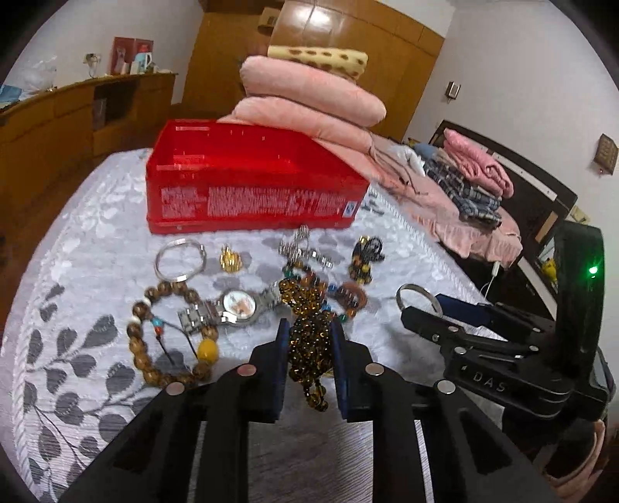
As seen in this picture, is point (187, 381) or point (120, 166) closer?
point (187, 381)

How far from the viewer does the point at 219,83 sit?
2.661 metres

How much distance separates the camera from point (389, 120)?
2889 mm

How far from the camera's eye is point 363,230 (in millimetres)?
315

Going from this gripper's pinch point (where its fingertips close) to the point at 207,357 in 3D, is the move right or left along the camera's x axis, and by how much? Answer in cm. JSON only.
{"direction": "left", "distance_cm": 6.0}

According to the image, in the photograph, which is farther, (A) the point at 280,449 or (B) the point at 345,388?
(A) the point at 280,449

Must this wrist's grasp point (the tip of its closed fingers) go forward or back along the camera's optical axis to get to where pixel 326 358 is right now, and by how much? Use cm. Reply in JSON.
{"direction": "back", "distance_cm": 2.6}

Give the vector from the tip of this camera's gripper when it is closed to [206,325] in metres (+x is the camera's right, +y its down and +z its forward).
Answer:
(-0.066, 0.005, 0.009)

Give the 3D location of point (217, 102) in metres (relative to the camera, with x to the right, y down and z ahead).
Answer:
(-1.425, -2.497, 2.868)

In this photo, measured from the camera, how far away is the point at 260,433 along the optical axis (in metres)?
0.107

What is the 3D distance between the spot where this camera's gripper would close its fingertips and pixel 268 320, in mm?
49

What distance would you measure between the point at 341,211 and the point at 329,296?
0.383 feet

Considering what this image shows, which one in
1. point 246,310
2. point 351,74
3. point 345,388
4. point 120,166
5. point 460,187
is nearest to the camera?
point 345,388

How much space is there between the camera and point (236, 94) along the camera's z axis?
111.10 inches

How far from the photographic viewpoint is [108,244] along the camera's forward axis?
0.530 feet

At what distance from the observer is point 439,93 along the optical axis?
222.3cm

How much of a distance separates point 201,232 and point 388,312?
0.195 m

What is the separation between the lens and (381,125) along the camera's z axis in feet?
9.696

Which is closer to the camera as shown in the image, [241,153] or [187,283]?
[187,283]

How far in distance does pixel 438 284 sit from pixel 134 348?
1.056 feet

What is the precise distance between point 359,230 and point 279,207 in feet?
0.411

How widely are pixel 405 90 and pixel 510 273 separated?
9.770 ft

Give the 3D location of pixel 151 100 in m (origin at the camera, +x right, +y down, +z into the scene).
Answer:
(-1.521, -1.572, 1.502)

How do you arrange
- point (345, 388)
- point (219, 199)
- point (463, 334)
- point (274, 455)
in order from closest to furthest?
1. point (345, 388)
2. point (274, 455)
3. point (463, 334)
4. point (219, 199)

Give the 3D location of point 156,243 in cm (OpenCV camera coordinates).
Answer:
(-14.0, -1.8, 18.5)

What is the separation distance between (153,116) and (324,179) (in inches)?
100.93

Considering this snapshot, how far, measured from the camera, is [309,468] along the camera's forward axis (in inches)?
3.81
